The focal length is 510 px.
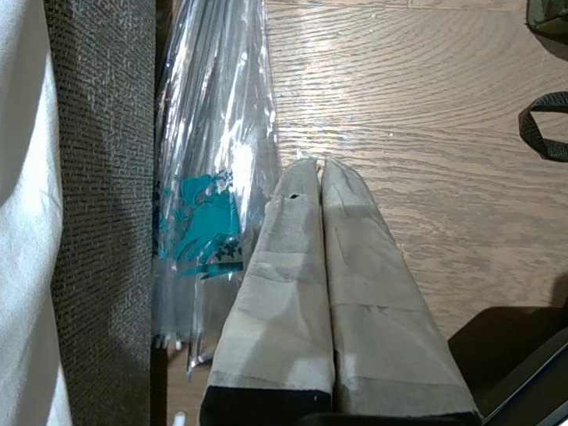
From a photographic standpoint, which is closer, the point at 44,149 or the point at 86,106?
the point at 44,149

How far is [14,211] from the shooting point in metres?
0.218

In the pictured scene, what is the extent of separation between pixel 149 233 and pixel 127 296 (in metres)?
0.074

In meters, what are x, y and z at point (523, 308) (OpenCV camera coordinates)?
(0.272, 0.109, 0.584)

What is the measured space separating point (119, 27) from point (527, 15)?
45.0cm

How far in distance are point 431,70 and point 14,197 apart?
1.551 ft

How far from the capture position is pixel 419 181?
57.4 cm

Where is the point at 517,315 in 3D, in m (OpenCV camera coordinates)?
(0.265, 0.117, 0.585)

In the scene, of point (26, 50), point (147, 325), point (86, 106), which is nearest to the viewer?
point (26, 50)

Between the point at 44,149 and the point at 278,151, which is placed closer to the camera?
the point at 44,149

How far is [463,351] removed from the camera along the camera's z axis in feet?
1.937

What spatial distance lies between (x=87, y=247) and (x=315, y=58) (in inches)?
14.15

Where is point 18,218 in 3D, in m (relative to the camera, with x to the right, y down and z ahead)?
(-0.117, 0.002, 0.219)

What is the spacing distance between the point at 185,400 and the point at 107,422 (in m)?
0.256

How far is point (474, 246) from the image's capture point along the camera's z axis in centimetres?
57.9

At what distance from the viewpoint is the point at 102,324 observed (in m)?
0.335

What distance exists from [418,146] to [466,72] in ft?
0.318

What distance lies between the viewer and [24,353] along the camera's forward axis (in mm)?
213

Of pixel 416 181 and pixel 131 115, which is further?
pixel 416 181

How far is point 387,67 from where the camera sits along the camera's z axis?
56.6 centimetres

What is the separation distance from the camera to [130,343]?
1.300 feet

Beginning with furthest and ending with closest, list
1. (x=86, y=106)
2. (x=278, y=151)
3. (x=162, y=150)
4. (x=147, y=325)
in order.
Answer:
(x=278, y=151), (x=162, y=150), (x=147, y=325), (x=86, y=106)

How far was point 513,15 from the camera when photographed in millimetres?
561
